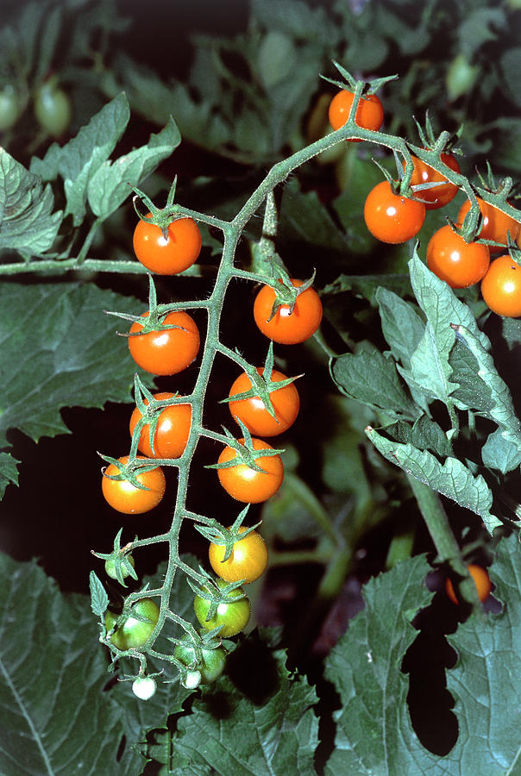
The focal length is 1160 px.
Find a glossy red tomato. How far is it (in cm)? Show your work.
Pixel: (166, 345)
Opposite edges: (133, 358), (198, 332)
Size in the image = sqrt((198 - 133)^2 + (358 - 332)^2) = 70 px
Physical size ≈ 2.6 cm
Depth = focal length * physical size / size in the image = 1160 * 2.6 / 70 = 43.1 cm
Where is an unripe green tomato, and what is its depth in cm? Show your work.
Pixel: (224, 613)
Opposite edges: (195, 610), (248, 615)
Size in the image = sqrt((248 - 195)^2 + (615 - 610)^2) = 53 px
Physical size ≈ 1.9 cm
Depth = focal length * physical size / size in the image = 1160 * 1.9 / 53 = 41.6 cm
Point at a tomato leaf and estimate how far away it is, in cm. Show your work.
Pixel: (441, 475)
Opposite edges: (367, 430), (499, 520)
Size in the image = sqrt((499 - 367)^2 + (520 - 430)^2) = 160 px
Physical size ≈ 5.5 cm
Depth = focal length * physical size / size in the image = 1160 * 5.5 / 160 = 39.9 cm
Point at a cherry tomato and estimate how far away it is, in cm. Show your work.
Pixel: (259, 409)
Opposite edges: (229, 402), (298, 412)
Size in the image = sqrt((298 - 229)^2 + (412 - 402)^2) = 70 px
Physical size ≈ 2.6 cm
Depth = focal length * physical size / size in the image = 1160 * 2.6 / 70 = 43.1 cm
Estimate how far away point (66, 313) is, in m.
0.53
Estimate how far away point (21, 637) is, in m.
0.51
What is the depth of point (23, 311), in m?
0.53
